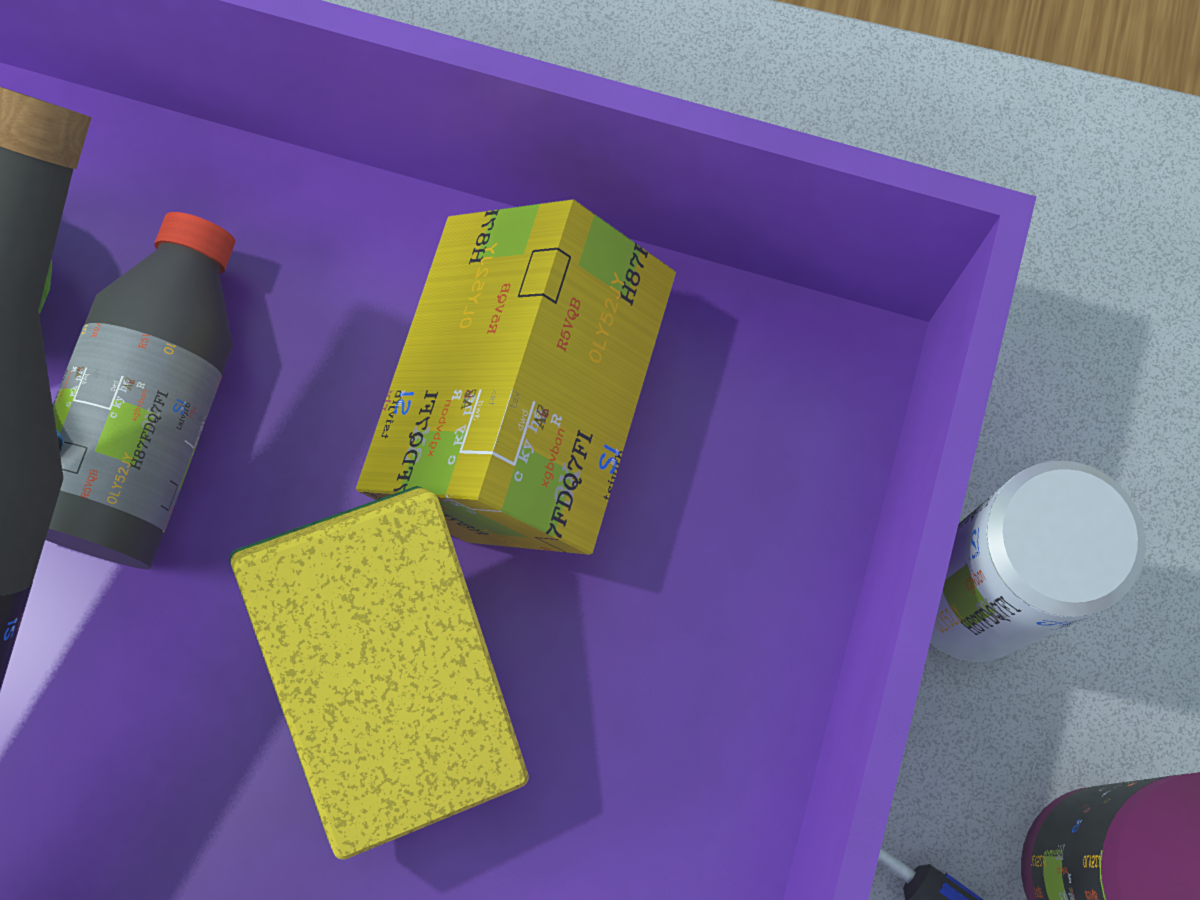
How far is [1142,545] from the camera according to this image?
527mm

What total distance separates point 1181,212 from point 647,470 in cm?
26.5

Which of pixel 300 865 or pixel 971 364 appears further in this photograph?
pixel 300 865

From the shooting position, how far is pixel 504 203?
2.267 feet

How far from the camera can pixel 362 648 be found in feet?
1.822

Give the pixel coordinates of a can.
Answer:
[1037, 560]

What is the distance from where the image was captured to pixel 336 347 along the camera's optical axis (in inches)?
26.51

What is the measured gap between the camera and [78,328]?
26.51 inches

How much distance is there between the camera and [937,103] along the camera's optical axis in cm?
71.0

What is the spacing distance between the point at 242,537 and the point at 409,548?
124 mm

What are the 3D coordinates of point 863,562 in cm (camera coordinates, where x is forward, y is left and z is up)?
(65.4, -10.9, -4.6)

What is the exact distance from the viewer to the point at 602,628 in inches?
25.42

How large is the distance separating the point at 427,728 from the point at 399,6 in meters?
0.338

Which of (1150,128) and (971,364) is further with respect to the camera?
(1150,128)

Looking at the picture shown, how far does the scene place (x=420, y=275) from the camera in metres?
0.682

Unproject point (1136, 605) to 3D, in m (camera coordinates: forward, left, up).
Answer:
(0.655, -0.222, -0.064)

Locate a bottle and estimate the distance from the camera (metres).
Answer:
(141, 394), 0.609 metres

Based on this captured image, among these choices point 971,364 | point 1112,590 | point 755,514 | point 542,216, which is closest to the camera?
point 1112,590

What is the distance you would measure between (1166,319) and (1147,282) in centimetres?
1.8
